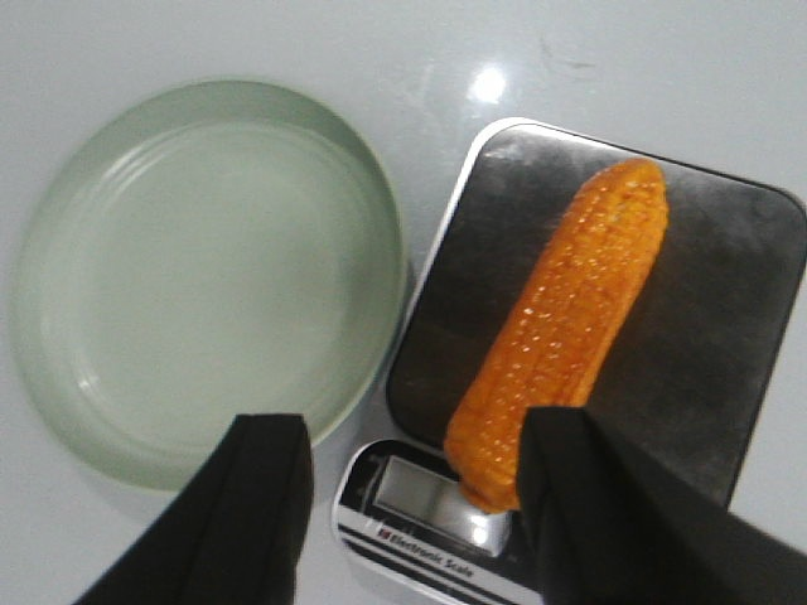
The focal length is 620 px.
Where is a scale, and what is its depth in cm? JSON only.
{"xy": [685, 374], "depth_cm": 24.1}
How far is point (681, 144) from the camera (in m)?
0.296
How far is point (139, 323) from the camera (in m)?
0.315
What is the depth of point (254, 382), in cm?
29.9
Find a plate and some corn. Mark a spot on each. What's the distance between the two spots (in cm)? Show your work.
Plate: pixel (211, 265), depth ≈ 31.6 cm
Corn: pixel (545, 358), depth ≈ 21.4 cm
Offset across the image ≈ 15.0 cm
Depth offset = 31.6 - 21.4 = 10.2 cm
Total distance = √(offset across the image² + depth offset²) = √(15.0² + 10.2²) = 18.1 cm
